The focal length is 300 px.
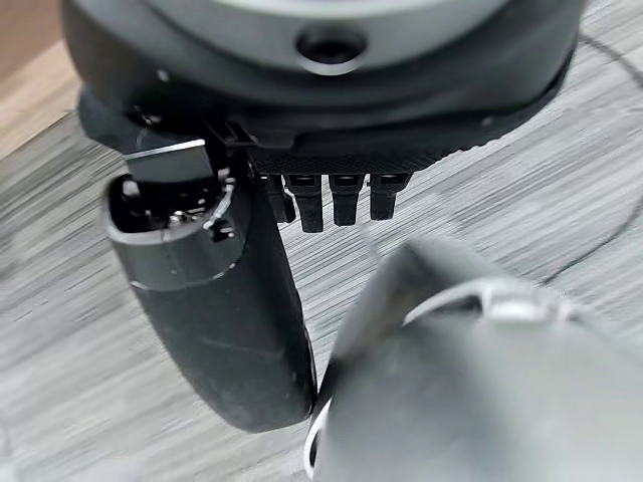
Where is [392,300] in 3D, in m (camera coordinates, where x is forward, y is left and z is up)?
(0.166, -0.040, -0.027)

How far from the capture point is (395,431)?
0.073m

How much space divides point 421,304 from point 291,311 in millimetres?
84

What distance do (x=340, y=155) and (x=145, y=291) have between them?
4.7 cm

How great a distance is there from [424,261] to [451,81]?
10.07 inches

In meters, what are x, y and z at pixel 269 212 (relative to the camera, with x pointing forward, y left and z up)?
(0.066, 0.011, 0.008)

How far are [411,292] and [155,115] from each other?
0.471ft

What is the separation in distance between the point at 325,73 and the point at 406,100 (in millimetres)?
14

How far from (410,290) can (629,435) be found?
10.5cm

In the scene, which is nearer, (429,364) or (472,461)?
(472,461)

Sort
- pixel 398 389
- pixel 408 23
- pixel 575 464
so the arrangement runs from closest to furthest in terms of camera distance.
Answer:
pixel 408 23 → pixel 575 464 → pixel 398 389

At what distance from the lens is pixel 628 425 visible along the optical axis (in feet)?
0.233

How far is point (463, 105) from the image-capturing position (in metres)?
0.053

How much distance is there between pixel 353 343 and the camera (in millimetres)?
121

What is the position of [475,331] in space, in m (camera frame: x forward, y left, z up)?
(0.107, -0.055, -0.029)

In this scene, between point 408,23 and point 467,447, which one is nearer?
point 408,23

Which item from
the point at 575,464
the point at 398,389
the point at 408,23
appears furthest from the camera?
the point at 398,389

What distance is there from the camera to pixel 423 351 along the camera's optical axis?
0.100m

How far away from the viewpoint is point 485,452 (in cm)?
6.5

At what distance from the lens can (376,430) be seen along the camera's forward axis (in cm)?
7.6

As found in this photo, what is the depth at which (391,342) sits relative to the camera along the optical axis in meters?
0.110

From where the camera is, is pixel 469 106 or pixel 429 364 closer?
pixel 469 106

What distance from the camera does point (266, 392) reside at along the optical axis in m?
0.082
